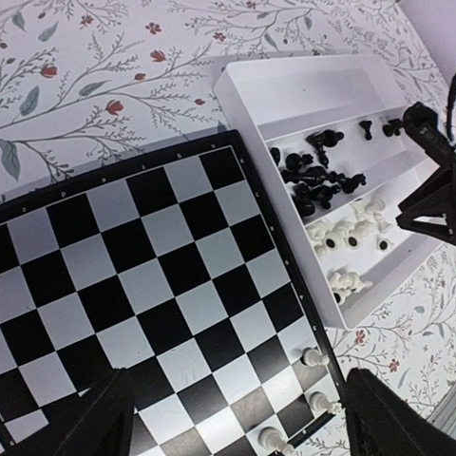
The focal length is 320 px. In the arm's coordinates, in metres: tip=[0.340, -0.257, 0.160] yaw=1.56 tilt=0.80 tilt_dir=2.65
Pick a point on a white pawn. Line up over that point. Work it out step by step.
White pawn: at (318, 401)
Spot straight below the gripper: (157, 339)
Gap right in the image ≈ 0.138 m
Gap up in the image ≈ -0.064 m
Image right, in the arm's axes = (cos(yaw), sin(yaw)) = (cos(1.56), sin(1.56)) = (0.011, 1.000)
Image up, in the arm's axes = (-sin(yaw), cos(yaw)) = (-1.000, 0.011)
Move = gap right × image right + gap up × image up = 0.138 × (0.011, 1.000) + (-0.064) × (-1.000, 0.011) = (0.066, 0.137) m
New position = tip + move = (0.340, -0.257) + (0.066, 0.137) = (0.406, -0.120) m
Length of the move = √(0.066² + 0.137²) = 0.152 m
Lined up before moving (within 0.02 m)? 0.152 ≥ 0.02, so no
